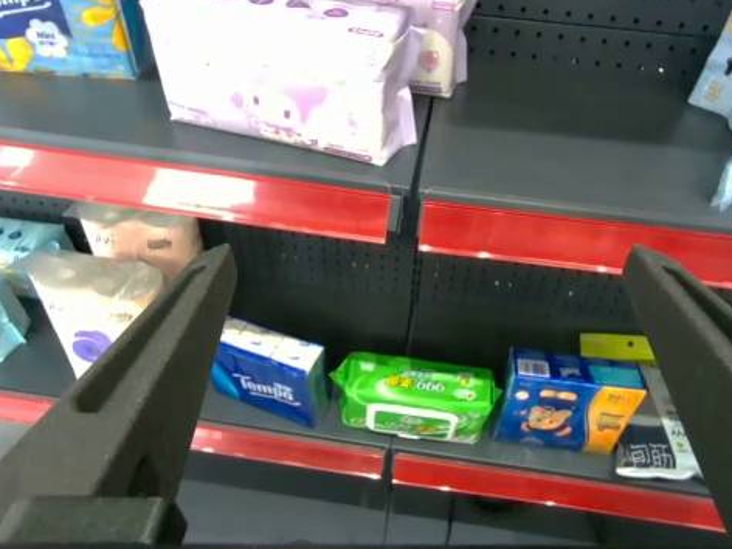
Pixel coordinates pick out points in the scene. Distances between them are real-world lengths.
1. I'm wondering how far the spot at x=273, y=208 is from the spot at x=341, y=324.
~0.431 metres
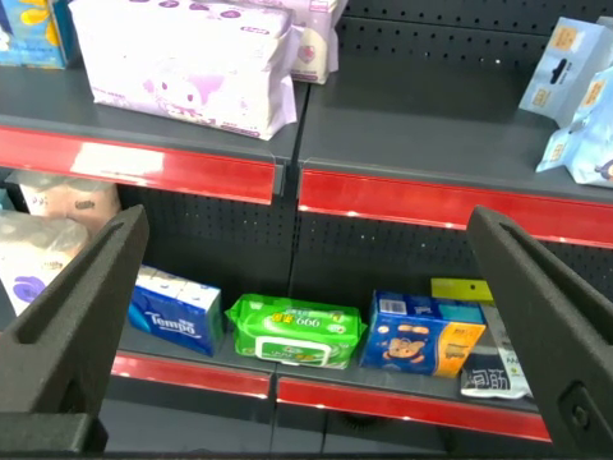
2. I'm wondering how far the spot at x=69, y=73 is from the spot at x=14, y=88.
~0.063 metres
